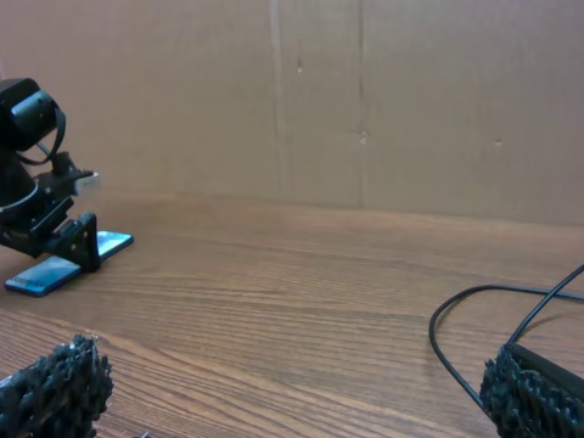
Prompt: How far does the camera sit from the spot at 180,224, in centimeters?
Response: 65.2 centimeters

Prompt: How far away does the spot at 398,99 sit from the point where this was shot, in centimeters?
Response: 56.0 centimeters

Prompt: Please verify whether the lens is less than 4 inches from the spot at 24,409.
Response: Yes

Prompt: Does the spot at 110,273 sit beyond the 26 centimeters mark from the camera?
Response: Yes

